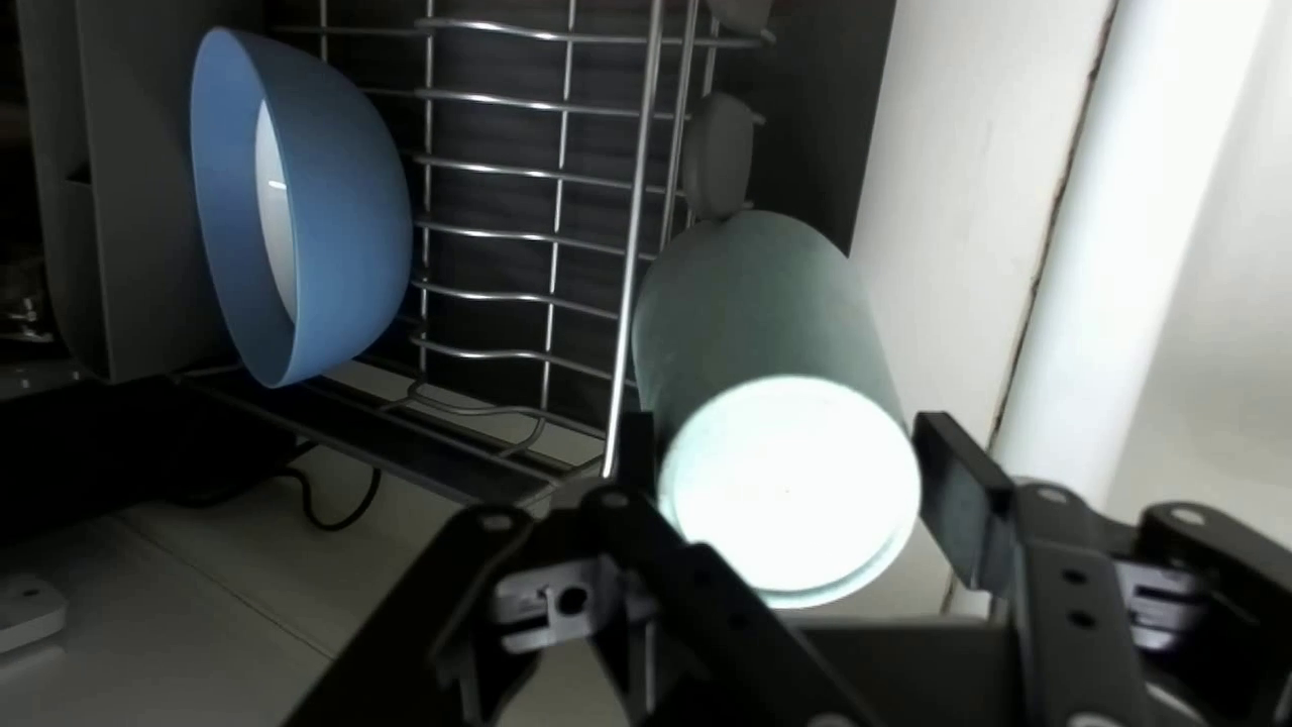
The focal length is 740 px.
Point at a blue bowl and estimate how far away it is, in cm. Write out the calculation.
Position in the image: (343, 183)
Opposite edges: (278, 42), (329, 368)
Span in the image = sqrt((329 - 278)**2 + (368 - 42)**2) = 330 px
Actual span ~ 15.9 cm
Distance = focal length * actual span / span in the image = 740 * 15.9 / 330 = 35.7 cm
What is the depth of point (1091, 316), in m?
0.29
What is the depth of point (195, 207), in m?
0.44
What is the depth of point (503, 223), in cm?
39.5
